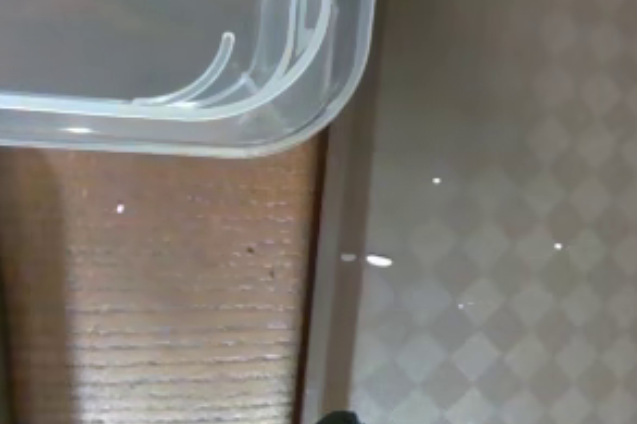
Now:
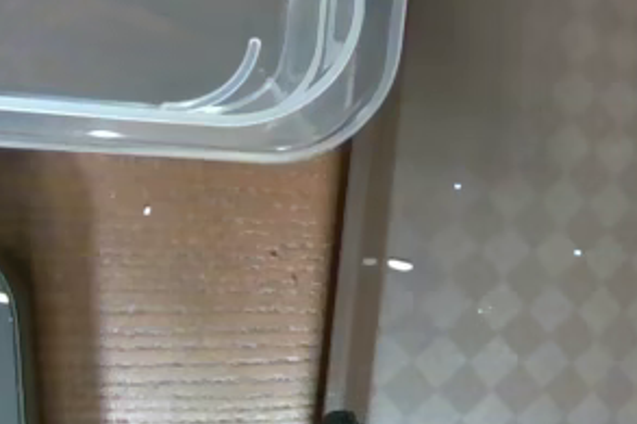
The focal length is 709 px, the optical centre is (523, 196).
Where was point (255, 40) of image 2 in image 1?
[229, 34]
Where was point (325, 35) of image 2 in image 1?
[296, 27]
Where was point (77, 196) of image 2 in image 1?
[46, 194]
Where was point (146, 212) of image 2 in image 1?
[119, 209]
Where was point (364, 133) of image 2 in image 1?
[338, 127]
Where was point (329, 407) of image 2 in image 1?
[309, 405]
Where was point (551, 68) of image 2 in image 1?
[530, 61]
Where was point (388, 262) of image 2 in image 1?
[366, 257]
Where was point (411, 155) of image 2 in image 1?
[390, 149]
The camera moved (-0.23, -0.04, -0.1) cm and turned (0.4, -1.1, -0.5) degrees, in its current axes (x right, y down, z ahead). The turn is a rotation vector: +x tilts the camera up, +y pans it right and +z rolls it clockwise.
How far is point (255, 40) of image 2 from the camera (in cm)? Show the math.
Match in image 1: (229, 34)
Lens distortion: small
With the camera's turn undone = (229, 34) rotated by (-0.4, 1.1, 0.5) degrees = (247, 38)
Disparity in x = 247 − 255 = -8 px, too small to triangulate
Depth ≈ 19.5 cm
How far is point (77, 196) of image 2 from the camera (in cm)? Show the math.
Match in image 1: (46, 194)
Lens distortion: small
With the camera's turn undone = (46, 194) rotated by (-0.4, 1.1, 0.5) degrees = (66, 195)
Disparity in x = 66 − 77 = -11 px
Pixels from centre = 66 − 523 = -457 px
Depth = (focal length × move right − pixels from centre × move ahead) / disparity = (709 × (-0.23) − (-457) × (-0.1)) / (-11) = (-163.07 − 45.7) / (-11) = -208.77 / (-11) = 19.0 cm
